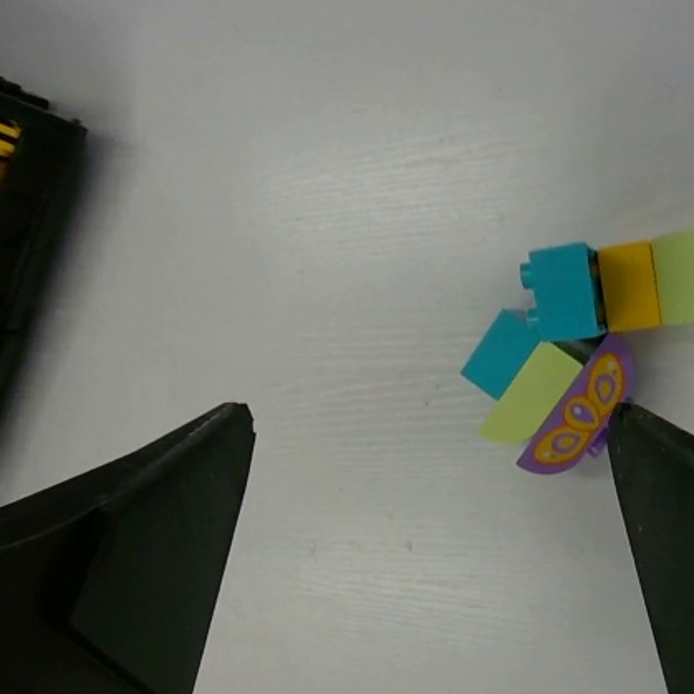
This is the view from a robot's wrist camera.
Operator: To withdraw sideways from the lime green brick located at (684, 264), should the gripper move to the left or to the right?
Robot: Left.
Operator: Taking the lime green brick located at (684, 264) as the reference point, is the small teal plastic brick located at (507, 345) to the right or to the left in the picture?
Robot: Left.
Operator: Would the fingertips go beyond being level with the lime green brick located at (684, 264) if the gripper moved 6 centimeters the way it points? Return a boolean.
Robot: False
